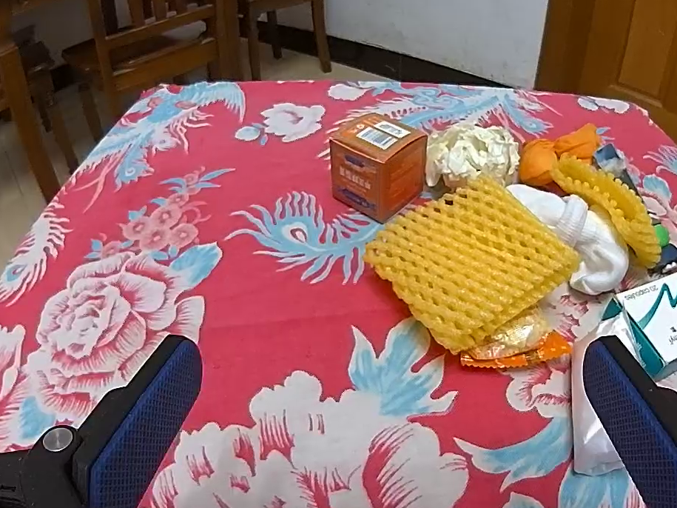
Does the small orange cardboard box near (x=376, y=157) measure over 30mm across? Write 1 for yes and 0 for no.
Answer:
1
Toward the small orange cardboard box near (x=376, y=157), how far does the red floral cloth near (x=355, y=495) need to go in each camera direction: left/right, up/down, forward/back? (in mm) Roughly is fine.
Answer:
right by 4, then up by 143, then forward by 107
